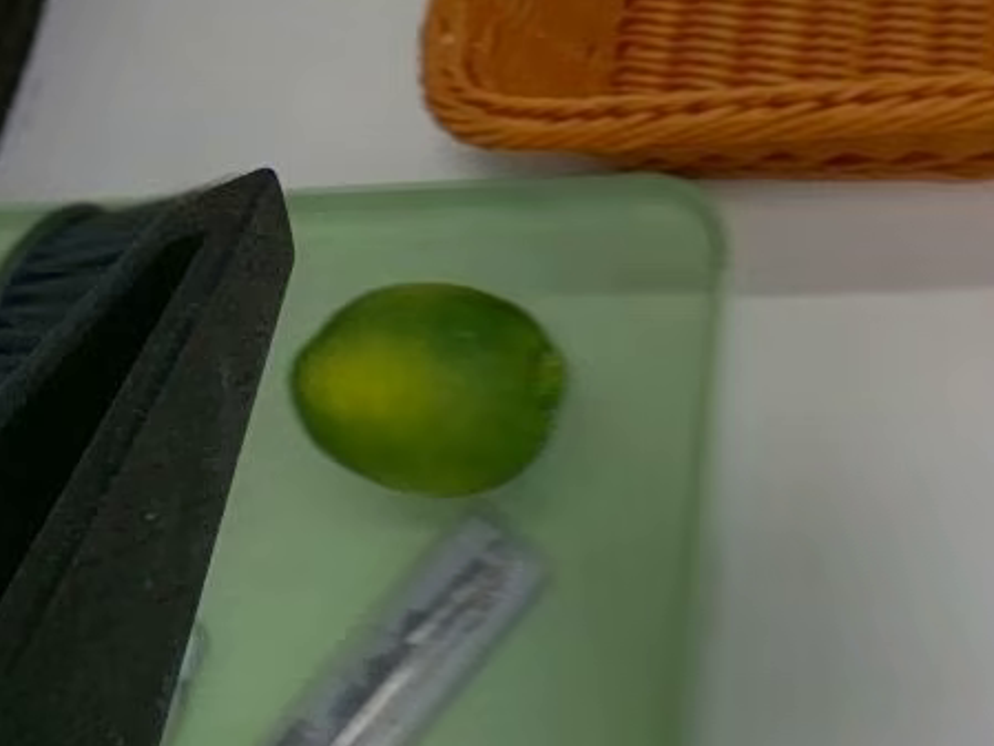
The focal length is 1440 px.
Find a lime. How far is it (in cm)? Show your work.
Position in the image: (428, 370)
Endpoints: (304, 349), (552, 425)
Span in the image = √((552 - 304)² + (425 - 349)²) = 259 px
True span ≈ 7.7 cm
Depth = focal length · true span / span in the image = 1440 · 7.7 / 259 = 42.8 cm
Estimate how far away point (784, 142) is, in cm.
41.3
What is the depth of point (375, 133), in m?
0.547
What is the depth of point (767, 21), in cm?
52.5
